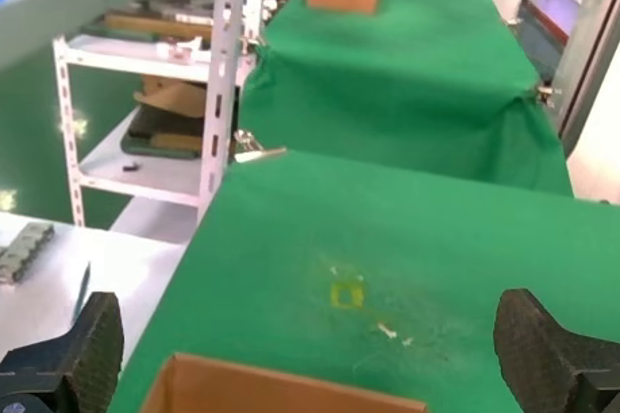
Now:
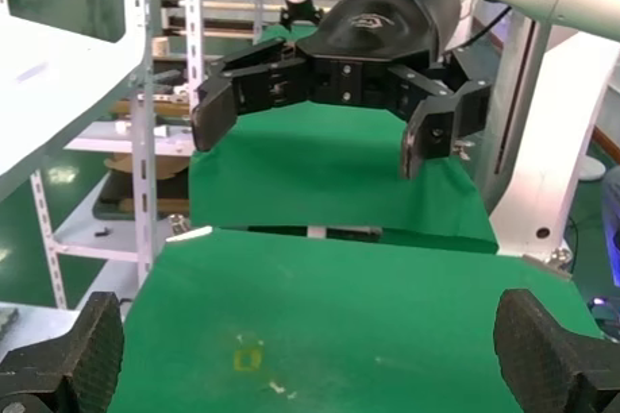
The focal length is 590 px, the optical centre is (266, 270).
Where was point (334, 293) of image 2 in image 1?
[439, 230]
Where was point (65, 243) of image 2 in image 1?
[91, 175]
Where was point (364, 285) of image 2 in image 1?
[472, 224]
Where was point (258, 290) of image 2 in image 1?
[349, 219]
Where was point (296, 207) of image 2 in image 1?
[355, 149]
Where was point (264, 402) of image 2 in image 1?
[375, 347]
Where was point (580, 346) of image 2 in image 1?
on the gripper
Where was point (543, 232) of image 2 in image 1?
hidden
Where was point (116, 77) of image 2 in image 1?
out of view
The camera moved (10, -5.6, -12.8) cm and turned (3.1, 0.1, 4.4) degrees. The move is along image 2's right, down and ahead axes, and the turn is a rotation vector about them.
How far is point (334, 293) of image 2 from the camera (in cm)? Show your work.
Same point in image 1: (439, 230)
Lens distortion: small
Without the rotation = (439, 230) rotated by (-3.1, -0.1, -4.4) degrees = (435, 249)
Disparity in x = 435 - 334 = 101 px
Pixels from centre = 435 - 266 = 169 px
Depth = (focal length * move right - pixels from centre * move ahead) / disparity = (590 * 10 - 169 * (-12.8)) / 101 = (5900 - (-2163.2)) / 101 = 8063.2 / 101 = 79.8 cm
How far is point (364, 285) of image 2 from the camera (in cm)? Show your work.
Same point in image 1: (472, 224)
Lens distortion: small
Without the rotation = (472, 224) rotated by (-3.1, -0.1, -4.4) degrees = (467, 240)
Disparity in x = 467 - 364 = 103 px
Pixels from centre = 467 - 266 = 201 px
Depth = (focal length * move right - pixels from centre * move ahead) / disparity = (590 * 10 - 201 * (-12.8)) / 103 = (5900 - (-2572.8)) / 103 = 8472.8 / 103 = 82.3 cm
